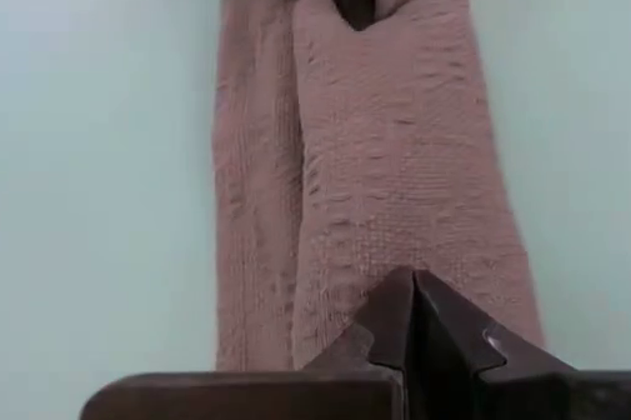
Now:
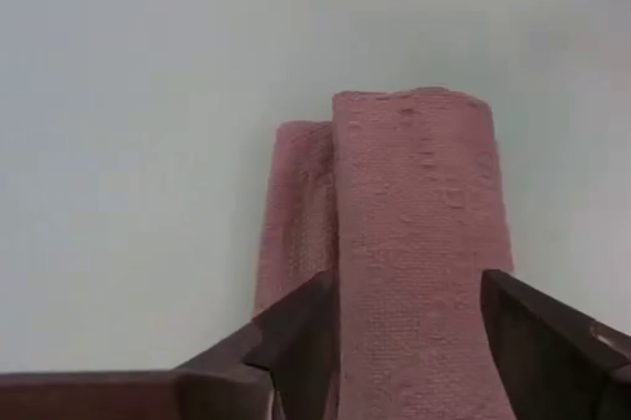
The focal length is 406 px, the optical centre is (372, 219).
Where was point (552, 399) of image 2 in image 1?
on the gripper
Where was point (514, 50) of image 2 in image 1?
out of view
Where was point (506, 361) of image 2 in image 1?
on the gripper
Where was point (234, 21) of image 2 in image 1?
out of view
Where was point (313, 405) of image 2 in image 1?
on the gripper
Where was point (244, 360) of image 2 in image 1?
on the gripper
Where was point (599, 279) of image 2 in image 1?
[620, 153]
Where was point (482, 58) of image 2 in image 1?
out of view
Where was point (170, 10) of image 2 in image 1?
out of view
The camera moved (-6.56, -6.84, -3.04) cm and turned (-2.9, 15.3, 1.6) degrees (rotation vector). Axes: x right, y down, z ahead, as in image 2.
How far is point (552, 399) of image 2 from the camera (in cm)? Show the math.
Match in image 1: it moves with the camera, so can't triangulate
Estimated depth ≈ 7.1 cm
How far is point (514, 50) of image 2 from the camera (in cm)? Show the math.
Match in image 1: out of view, so can't triangulate
Estimated depth ≈ 24.9 cm
